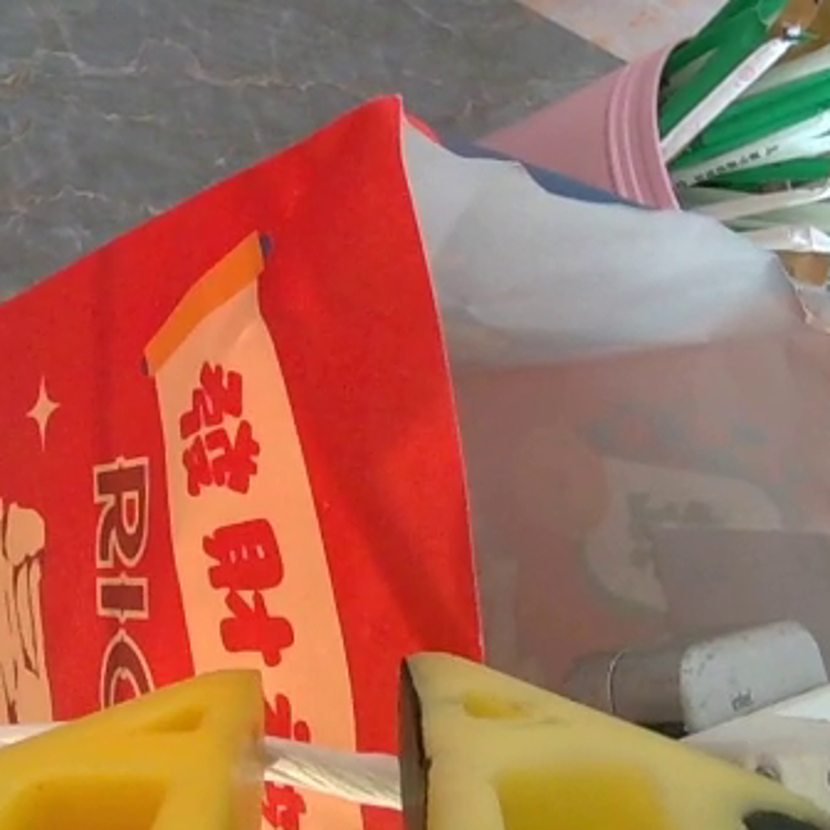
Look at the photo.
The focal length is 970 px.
Operator: If the white handle seen at (329,759) stays put, which way does the upright red bag seen at (112,495) go to reach it, right or left?
Robot: right
Operator: Depth relative to the camera, the upright red bag seen at (112,495) vs the white handle seen at (329,759): closer or farther?
Robot: farther
Operator: Does the white handle seen at (329,759) need to move down or up in the image so that it reaches the upright red bag seen at (112,495)?
Robot: up
